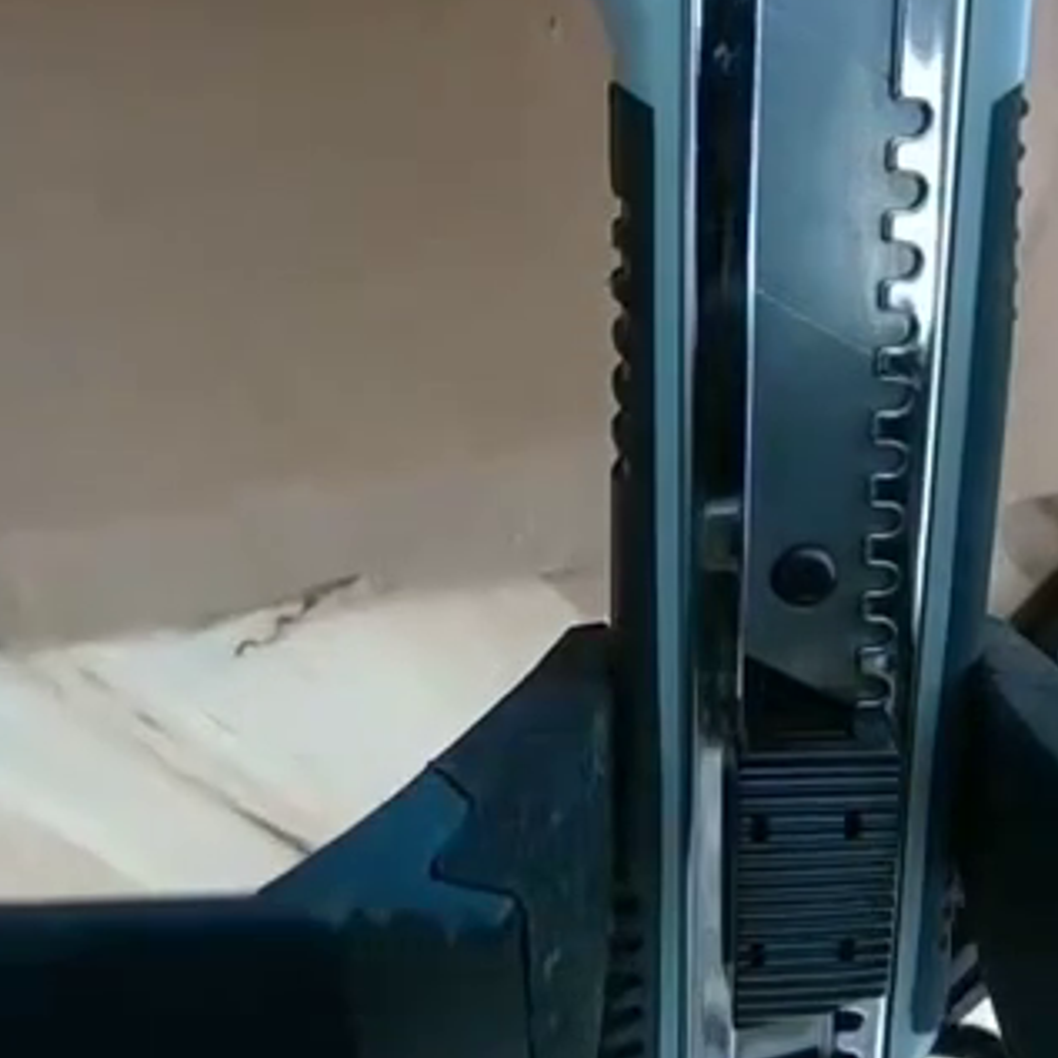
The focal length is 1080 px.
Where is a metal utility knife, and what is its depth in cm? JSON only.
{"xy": [812, 11], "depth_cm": 7.8}
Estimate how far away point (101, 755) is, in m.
0.266
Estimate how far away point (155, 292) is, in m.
0.236
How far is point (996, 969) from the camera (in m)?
0.087
